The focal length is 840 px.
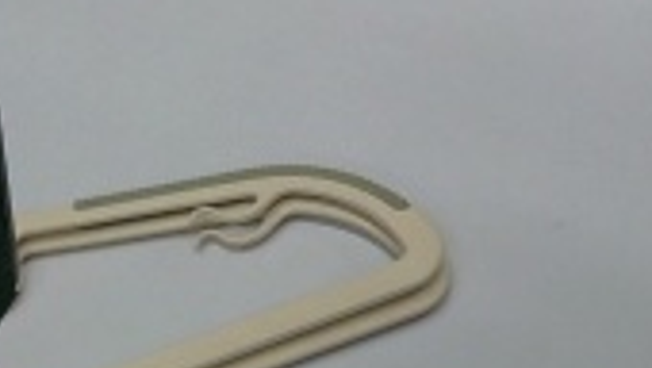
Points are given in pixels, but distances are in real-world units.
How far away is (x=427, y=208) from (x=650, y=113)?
97 millimetres

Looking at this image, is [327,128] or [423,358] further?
[327,128]

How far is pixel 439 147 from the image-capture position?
31.4cm

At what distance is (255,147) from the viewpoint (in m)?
0.325

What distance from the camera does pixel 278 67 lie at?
0.361 meters

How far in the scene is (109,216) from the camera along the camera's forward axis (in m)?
0.302

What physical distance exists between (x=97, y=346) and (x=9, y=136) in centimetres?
12.2

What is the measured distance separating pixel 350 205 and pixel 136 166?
0.292ft

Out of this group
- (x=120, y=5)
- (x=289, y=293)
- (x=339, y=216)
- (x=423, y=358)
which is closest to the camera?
(x=423, y=358)

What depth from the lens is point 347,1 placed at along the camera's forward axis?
39.2 cm

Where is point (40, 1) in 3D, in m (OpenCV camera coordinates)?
(-0.148, -0.094, 0.421)

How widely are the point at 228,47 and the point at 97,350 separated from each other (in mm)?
159

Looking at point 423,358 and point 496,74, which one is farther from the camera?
point 496,74

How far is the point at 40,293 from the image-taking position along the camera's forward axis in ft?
0.933

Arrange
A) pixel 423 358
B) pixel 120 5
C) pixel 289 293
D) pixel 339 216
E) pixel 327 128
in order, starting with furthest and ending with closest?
pixel 120 5, pixel 327 128, pixel 339 216, pixel 289 293, pixel 423 358

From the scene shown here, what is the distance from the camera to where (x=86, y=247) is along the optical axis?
0.297 meters

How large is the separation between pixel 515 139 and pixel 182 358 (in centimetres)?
14.4

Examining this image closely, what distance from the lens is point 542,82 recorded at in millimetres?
336

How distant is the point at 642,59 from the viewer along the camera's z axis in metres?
0.339

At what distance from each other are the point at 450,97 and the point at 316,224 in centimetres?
8.2

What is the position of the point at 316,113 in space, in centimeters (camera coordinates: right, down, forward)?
(-0.4, -2.9, 33.6)

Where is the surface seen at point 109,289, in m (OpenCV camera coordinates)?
(-0.072, 0.034, 0.283)
